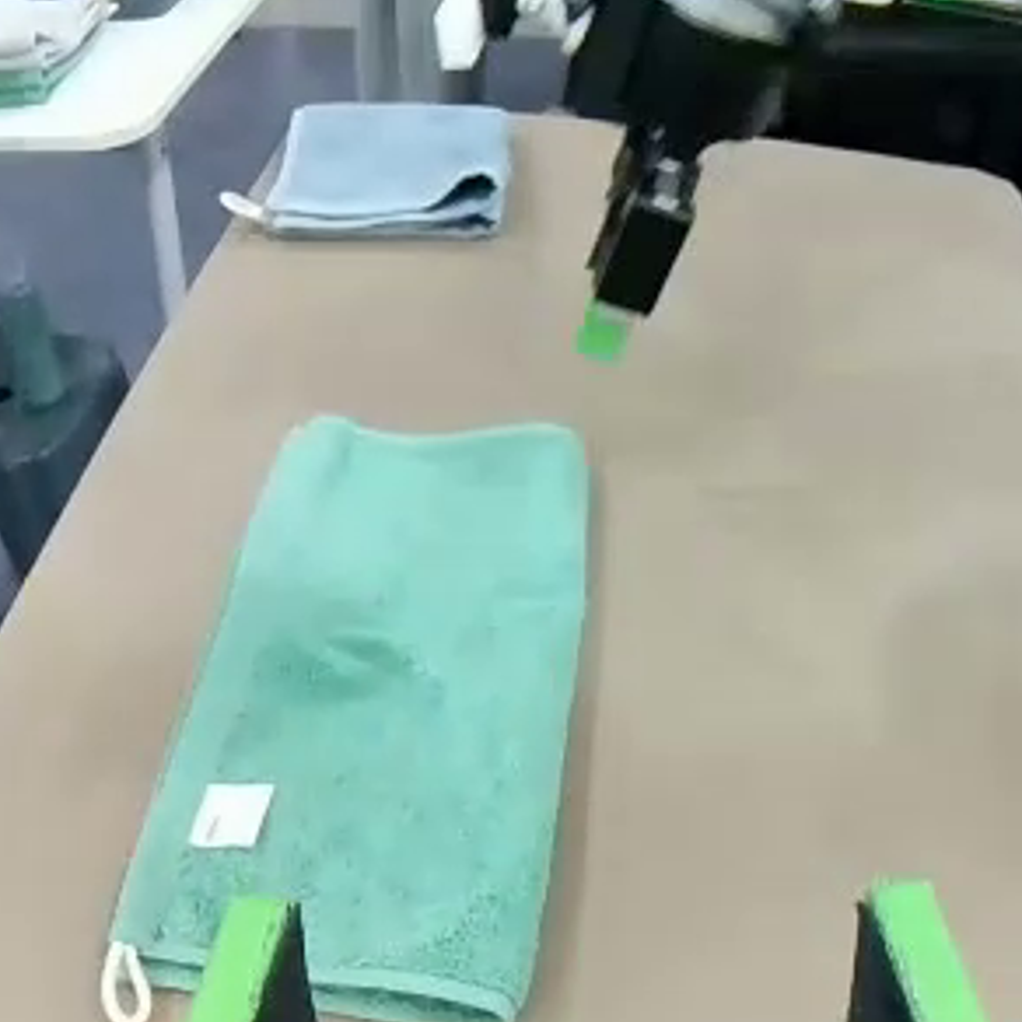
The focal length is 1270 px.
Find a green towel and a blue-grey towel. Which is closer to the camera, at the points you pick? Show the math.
Green towel: pixel (386, 680), depth ≈ 57.5 cm
Blue-grey towel: pixel (369, 173), depth ≈ 88.0 cm
Depths: 57.5 < 88.0
Closer: green towel
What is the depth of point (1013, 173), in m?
2.038
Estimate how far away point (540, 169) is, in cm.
93.3
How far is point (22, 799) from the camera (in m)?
0.513
